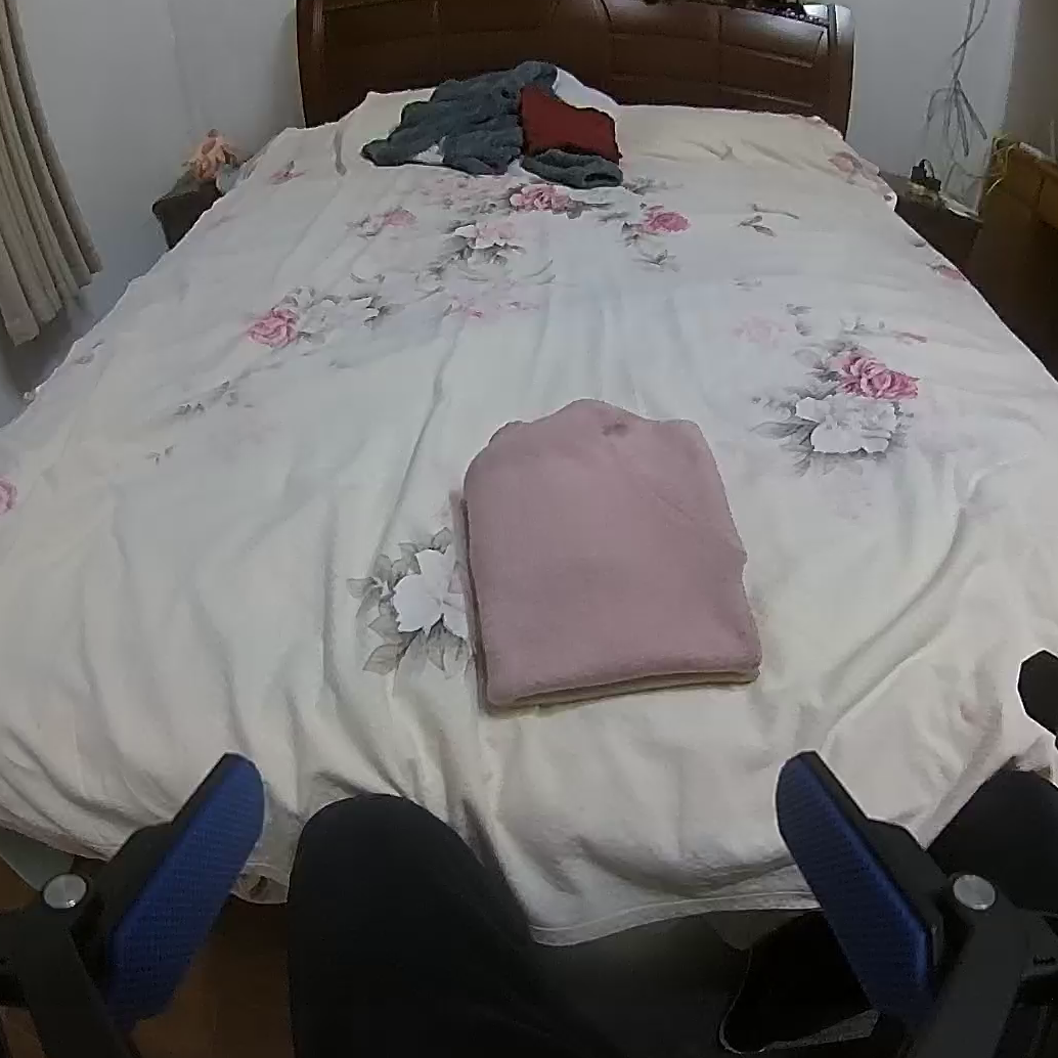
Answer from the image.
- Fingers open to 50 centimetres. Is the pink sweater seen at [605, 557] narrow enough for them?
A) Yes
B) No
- A
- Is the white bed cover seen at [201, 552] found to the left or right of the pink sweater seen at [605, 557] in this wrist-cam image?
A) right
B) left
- B
